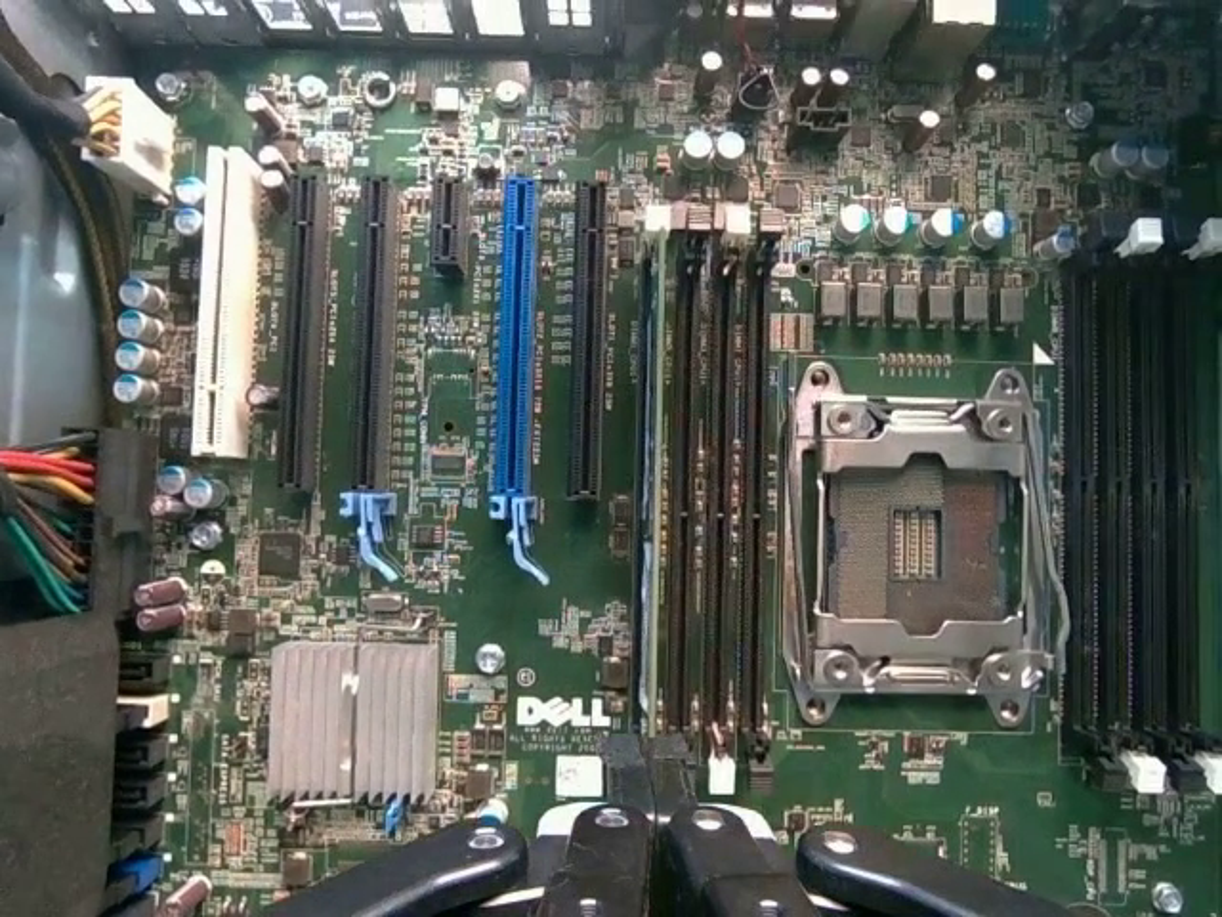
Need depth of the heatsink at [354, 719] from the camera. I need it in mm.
About 208 millimeters.
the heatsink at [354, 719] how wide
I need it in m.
About 0.045 meters.
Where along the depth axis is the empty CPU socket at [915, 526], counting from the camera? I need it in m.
About 0.217 meters.
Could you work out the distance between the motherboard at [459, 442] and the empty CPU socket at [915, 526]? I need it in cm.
About 13.5 centimeters.
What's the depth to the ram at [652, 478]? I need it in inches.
About 8.1 inches.
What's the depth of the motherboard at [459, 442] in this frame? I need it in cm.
About 21.9 centimeters.
